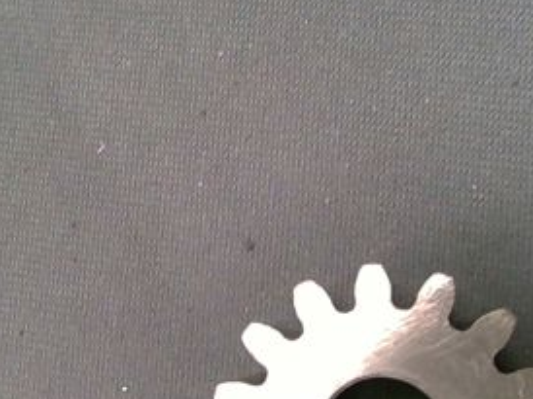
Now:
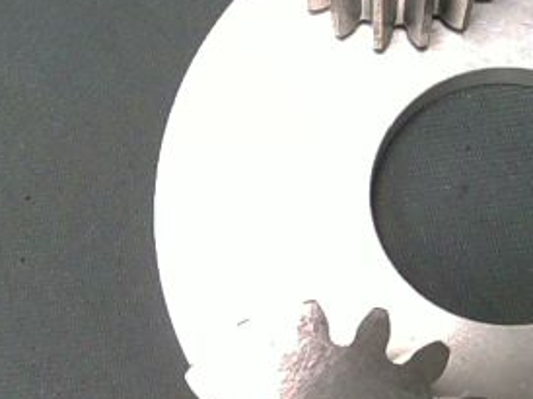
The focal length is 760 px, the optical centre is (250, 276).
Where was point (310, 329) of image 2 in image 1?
moved
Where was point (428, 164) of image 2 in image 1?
out of view
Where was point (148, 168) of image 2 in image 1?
out of view
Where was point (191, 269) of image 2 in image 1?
out of view
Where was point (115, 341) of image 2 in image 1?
out of view
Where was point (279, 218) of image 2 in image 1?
out of view
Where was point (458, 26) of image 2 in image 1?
out of view
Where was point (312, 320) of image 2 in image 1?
moved
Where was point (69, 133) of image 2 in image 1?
out of view
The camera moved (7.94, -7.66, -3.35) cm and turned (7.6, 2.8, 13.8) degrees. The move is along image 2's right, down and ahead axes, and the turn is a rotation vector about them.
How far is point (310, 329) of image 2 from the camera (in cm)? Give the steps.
Same point in image 1: it moved, so can't triangulate
Depth by eye ≈ 8.6 cm
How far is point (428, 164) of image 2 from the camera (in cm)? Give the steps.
Same point in image 1: out of view, so can't triangulate
Depth by eye ≈ 15.1 cm
